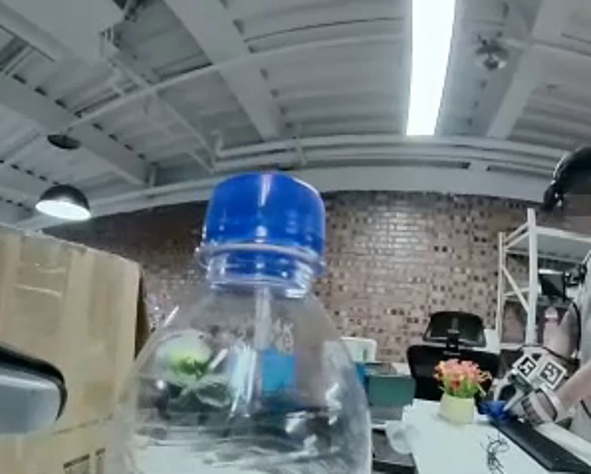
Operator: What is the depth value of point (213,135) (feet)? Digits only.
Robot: 10.3
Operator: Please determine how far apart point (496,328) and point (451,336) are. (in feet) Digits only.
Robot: 4.4
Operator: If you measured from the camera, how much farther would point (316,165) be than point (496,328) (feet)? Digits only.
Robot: 2.7
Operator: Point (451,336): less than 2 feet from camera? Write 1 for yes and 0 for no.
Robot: 0
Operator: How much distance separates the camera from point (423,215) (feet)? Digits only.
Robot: 9.4
